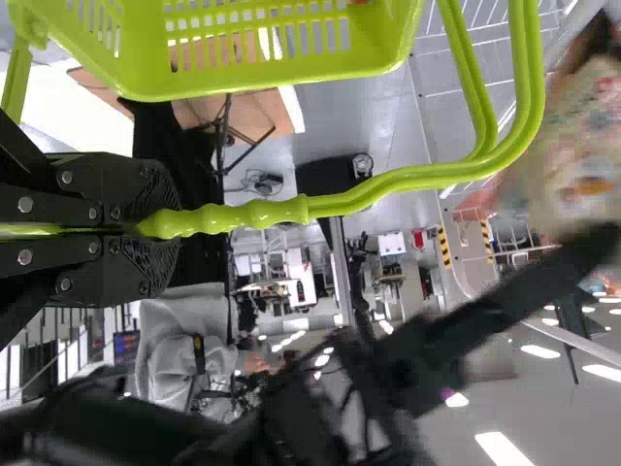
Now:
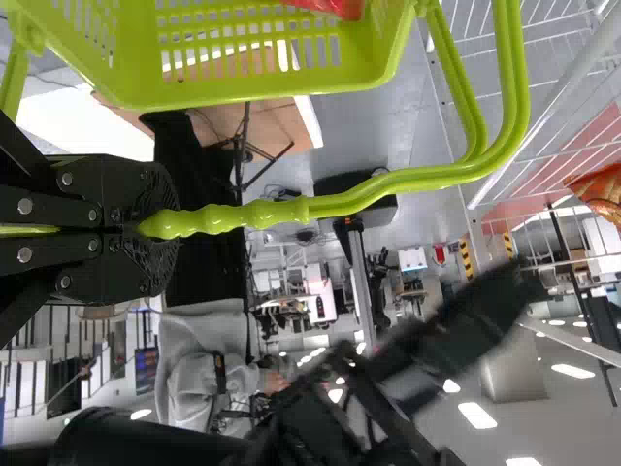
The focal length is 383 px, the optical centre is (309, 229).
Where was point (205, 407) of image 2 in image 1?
[184, 387]
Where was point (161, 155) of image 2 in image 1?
[143, 139]
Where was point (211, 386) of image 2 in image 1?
[190, 367]
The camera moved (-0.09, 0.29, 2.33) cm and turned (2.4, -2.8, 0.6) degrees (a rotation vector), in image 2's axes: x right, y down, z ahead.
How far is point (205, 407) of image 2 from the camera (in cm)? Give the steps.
In image 1: (184, 387)
Lens distortion: small
Corrected for the turn = (184, 387) rotated by (-2.4, 2.8, -0.6) degrees = (204, 405)
Disparity in y = 405 - 407 = -2 px, too small to triangulate
Depth by eye ≈ 136.4 cm
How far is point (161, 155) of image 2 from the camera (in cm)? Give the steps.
In image 1: (143, 139)
Lens distortion: small
Corrected for the turn = (143, 139) rotated by (-2.4, 2.8, -0.6) degrees = (165, 159)
Disparity in x = 165 - 161 = 4 px, too small to triangulate
Depth by eye ≈ 159.6 cm
